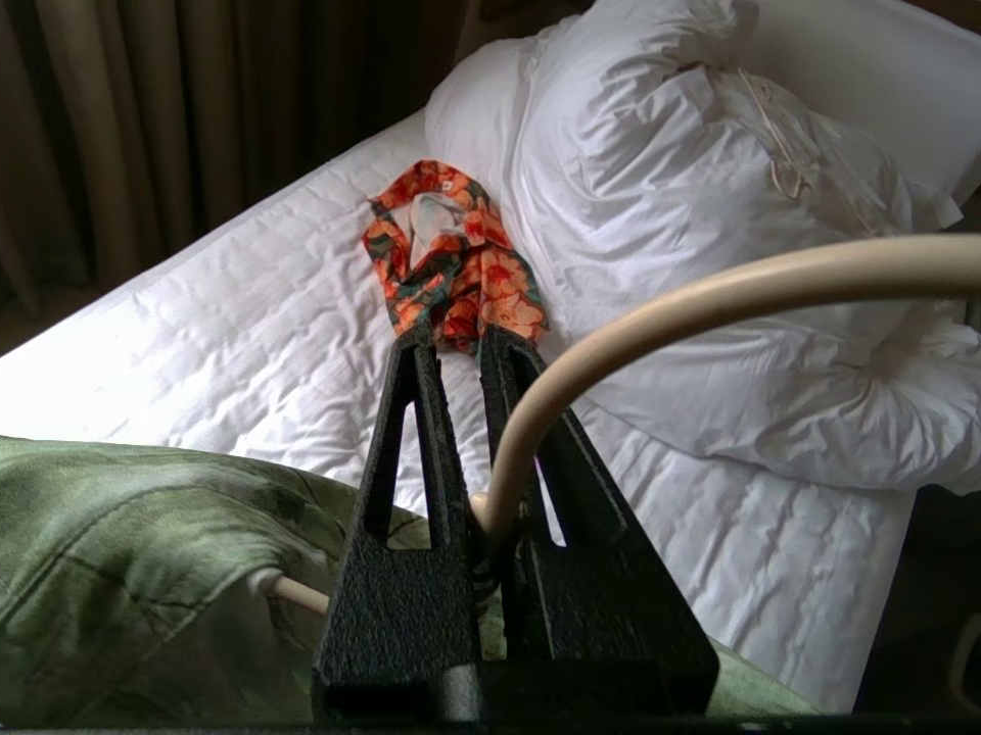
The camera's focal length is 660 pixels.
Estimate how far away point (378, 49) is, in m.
2.040
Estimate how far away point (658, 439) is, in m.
1.023
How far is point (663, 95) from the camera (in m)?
0.945
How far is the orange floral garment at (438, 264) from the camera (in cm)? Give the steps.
Real size: about 22.3 cm
Edges: (382, 285), (508, 239)
Apparent size = sqrt((508 - 382)^2 + (285 - 239)^2) = 134 px
Depth = focal length * real size / apparent size = 660 * 22.3 / 134 = 109.8 cm
